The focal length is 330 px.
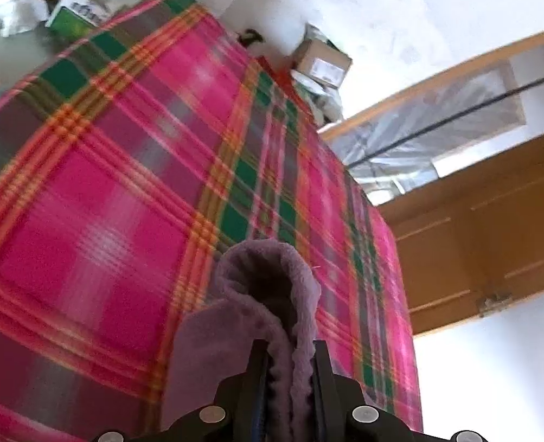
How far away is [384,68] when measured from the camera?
134.8cm

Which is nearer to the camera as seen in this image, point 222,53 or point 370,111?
point 222,53

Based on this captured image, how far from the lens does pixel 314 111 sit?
1247 millimetres

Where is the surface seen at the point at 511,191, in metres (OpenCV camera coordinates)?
(1.378, -0.217, 1.581)

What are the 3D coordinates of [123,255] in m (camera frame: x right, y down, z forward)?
(-0.101, 0.021, 0.211)

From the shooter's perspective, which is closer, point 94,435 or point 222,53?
point 94,435

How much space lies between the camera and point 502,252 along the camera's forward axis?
1410mm

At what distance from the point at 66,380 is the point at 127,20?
14.34 inches

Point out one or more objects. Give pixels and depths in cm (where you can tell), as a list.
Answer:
- garment [279,286]
- plaid bed [78,193]: 20.0 cm
- wooden door [512,226]: 144.8 cm

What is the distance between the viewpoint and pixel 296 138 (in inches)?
21.99

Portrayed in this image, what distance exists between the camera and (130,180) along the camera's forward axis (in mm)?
242

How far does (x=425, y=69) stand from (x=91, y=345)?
1604 millimetres

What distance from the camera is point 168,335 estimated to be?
0.698 ft

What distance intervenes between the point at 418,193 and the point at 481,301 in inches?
37.46

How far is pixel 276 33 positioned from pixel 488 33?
0.958m

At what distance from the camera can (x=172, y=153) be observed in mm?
294

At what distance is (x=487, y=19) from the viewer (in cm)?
106.1

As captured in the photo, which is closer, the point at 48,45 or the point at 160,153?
the point at 160,153
